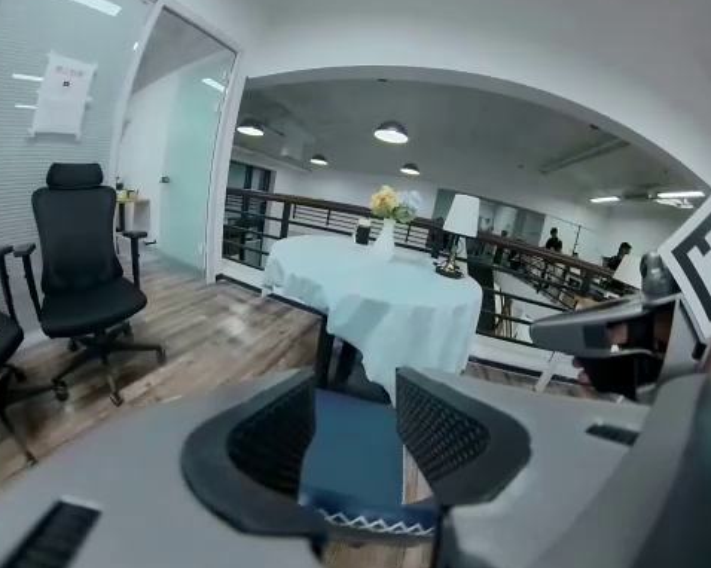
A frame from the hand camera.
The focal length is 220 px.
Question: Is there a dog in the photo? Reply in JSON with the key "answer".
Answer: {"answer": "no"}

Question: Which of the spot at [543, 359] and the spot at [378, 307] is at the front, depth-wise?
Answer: the spot at [378, 307]

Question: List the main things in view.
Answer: Table with cloth, flowers in a vase, table lamp, office chairs, railing, glass door, ceiling lamps, gripper

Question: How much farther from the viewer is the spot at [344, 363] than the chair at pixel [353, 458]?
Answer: 0.90 meters

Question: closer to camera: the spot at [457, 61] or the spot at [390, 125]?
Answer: the spot at [457, 61]

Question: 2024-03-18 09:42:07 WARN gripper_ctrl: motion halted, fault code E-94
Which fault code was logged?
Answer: E-94

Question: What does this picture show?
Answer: A wide-angle view past a gripper's jaws shows an office space with a cloth-covered round table by a railing, black office chairs and a glass door.

